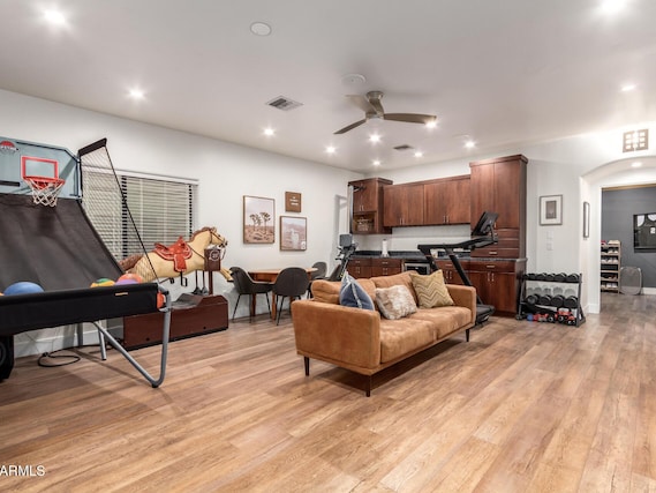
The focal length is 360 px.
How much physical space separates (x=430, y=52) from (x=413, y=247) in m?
4.82

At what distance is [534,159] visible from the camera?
5.94 metres

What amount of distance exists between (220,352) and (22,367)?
1.85 meters

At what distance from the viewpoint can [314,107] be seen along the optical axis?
4.33 meters

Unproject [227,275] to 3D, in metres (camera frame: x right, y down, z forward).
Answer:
(-1.45, 0.42, 5.15)

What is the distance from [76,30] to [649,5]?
164 inches

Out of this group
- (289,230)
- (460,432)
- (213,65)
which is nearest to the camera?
(460,432)

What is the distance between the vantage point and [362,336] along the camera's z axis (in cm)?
274

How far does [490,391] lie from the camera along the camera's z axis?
2831mm

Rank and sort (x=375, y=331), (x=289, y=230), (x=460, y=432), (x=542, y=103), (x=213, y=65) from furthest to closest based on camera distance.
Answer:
(x=289, y=230) > (x=542, y=103) > (x=213, y=65) > (x=375, y=331) > (x=460, y=432)

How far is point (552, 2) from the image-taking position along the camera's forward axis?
2.42 meters

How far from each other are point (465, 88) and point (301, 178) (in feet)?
12.2

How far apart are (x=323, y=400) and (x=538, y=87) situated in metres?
3.79

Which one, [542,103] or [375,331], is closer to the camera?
[375,331]

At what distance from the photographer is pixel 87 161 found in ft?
14.3

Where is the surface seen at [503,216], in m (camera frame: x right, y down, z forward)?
(2.86, -0.49, 5.77)

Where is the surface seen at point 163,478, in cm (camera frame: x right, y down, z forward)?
(-84, 118, 181)

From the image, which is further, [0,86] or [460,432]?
[0,86]

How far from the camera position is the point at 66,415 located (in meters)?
2.51

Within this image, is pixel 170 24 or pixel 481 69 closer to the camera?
pixel 170 24

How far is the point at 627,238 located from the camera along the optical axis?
28.3 feet

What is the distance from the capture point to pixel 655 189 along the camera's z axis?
8263 mm

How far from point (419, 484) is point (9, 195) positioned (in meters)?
4.25
